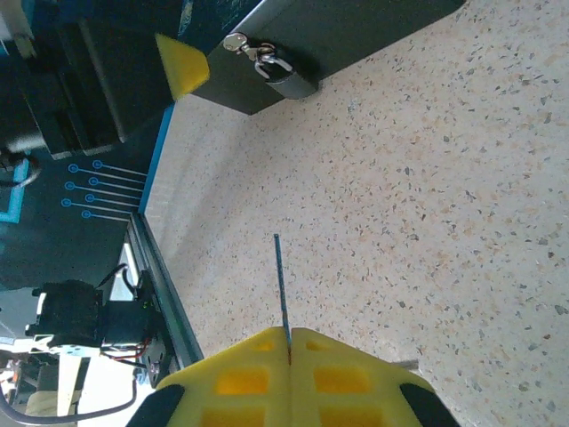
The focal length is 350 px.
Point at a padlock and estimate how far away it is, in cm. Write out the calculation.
Location: (293, 86)
Edges: (275, 90), (292, 66)
Size in the image = sqrt((292 - 275)^2 + (90 - 66)^2) = 29 px
Real size ≈ 2.3 cm
Depth = focal length * real size / size in the image = 350 * 2.3 / 29 = 27.8 cm
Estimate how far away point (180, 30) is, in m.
0.304
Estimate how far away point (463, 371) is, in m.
0.156
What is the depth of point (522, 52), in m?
0.157
